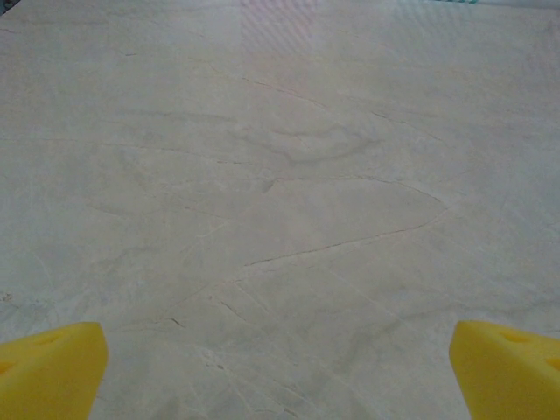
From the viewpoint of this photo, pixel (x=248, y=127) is 22.8 cm away.
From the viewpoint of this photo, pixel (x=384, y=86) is 26.5 cm away.
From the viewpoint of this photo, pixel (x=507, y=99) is 26.2 cm away.
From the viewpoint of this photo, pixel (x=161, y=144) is 21.5 cm away.
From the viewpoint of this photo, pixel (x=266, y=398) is 13.2 cm away.
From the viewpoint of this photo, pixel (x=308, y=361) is 14.1 cm away.
